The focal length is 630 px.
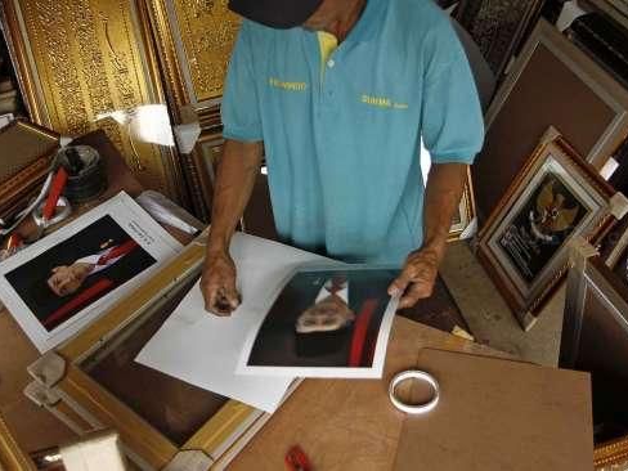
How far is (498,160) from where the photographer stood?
8.97 ft

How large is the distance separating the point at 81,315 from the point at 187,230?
328mm

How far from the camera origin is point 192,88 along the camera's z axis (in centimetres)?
250

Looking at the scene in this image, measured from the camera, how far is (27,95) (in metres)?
2.30

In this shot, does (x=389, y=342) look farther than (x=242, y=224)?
No

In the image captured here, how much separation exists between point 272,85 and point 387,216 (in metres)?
0.46

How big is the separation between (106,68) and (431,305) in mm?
1517

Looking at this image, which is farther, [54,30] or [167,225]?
[54,30]

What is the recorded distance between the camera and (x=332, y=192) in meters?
1.55

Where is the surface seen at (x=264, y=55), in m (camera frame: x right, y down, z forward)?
(-0.11, -0.39, 1.38)

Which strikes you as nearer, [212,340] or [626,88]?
[212,340]

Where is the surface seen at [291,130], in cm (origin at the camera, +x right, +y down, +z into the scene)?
(-5, -24, 147)

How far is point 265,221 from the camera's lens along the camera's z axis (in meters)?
2.55

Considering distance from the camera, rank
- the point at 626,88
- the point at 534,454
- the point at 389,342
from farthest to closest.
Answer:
the point at 626,88, the point at 389,342, the point at 534,454

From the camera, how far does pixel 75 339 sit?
1141 millimetres

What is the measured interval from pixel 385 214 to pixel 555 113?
3.88 feet

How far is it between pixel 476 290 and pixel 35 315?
191cm

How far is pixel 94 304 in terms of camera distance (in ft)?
4.37

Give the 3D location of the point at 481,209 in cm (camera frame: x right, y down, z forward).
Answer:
(75, -12, 290)

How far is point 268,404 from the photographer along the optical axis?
1030mm

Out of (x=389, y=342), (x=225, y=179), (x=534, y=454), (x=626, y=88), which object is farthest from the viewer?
(x=626, y=88)

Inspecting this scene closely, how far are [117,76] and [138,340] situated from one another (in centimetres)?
151

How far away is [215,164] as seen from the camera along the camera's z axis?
8.50 feet
